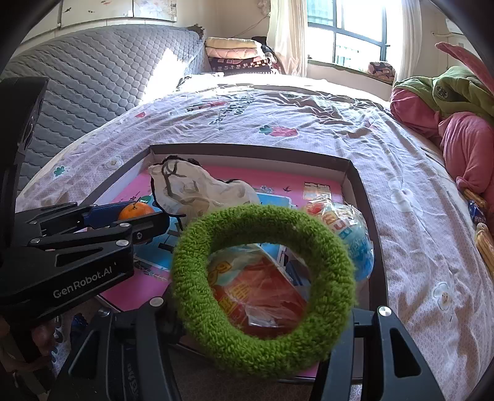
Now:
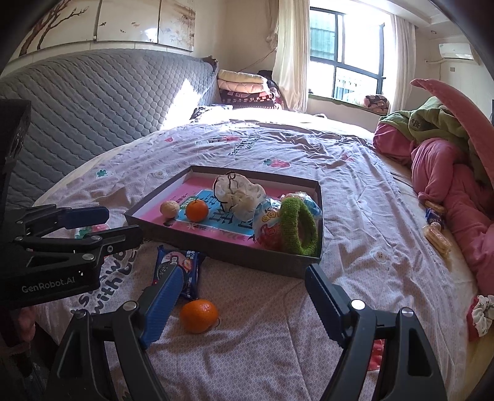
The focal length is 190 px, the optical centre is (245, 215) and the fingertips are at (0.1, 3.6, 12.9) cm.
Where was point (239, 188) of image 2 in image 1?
[197, 192]
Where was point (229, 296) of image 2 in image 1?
out of view
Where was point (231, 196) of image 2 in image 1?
[187, 207]
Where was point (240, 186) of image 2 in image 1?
[197, 187]
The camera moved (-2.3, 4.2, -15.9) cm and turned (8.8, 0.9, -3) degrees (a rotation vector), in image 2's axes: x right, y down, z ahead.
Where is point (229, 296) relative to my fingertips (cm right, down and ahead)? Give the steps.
Same point in image 1: out of view, so can't triangulate
Estimated depth ≈ 20.0 cm
Right of the camera ≈ -1.7 cm
Down from the camera ≈ 9.1 cm
From the fingertips = (right, down, depth) - fingertips = (-1.7, 9.1, 20.0) - (0.1, 3.6, 12.9) = (-1.8, 5.5, 7.1) cm
Would closing now pinch that exact spot? no
